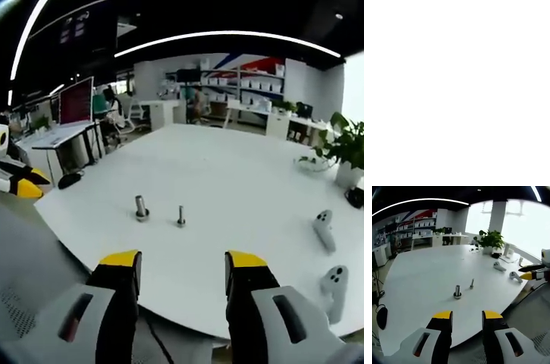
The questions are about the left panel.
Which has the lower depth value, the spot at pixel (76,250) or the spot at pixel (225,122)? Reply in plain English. The closer one is the spot at pixel (76,250).
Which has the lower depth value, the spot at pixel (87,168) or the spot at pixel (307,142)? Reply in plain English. The closer one is the spot at pixel (87,168).
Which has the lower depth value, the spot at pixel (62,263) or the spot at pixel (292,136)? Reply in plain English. The closer one is the spot at pixel (62,263).
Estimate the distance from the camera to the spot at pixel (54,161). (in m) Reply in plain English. 1.67 m or so.
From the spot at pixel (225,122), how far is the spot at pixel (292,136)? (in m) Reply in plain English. I'd say 1.78 m.
